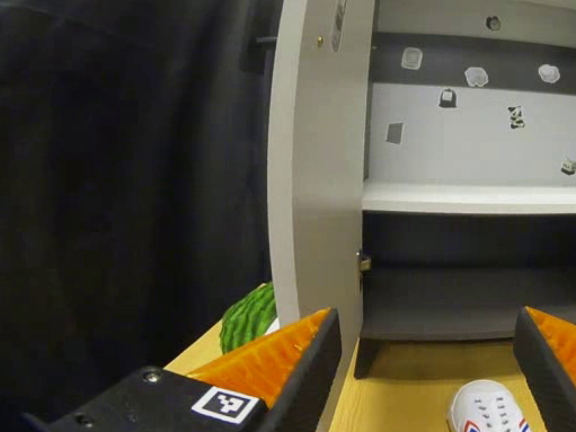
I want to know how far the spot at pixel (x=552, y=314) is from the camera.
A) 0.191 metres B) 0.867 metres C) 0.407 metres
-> C)
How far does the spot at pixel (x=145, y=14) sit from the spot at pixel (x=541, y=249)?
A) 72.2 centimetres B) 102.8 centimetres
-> B)
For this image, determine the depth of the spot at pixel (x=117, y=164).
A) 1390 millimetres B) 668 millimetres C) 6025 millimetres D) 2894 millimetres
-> B)
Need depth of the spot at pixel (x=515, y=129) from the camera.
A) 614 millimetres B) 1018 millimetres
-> A)
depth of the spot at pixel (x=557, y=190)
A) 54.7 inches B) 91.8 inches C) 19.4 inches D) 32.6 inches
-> C)
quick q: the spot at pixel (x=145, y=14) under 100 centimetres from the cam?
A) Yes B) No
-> A)
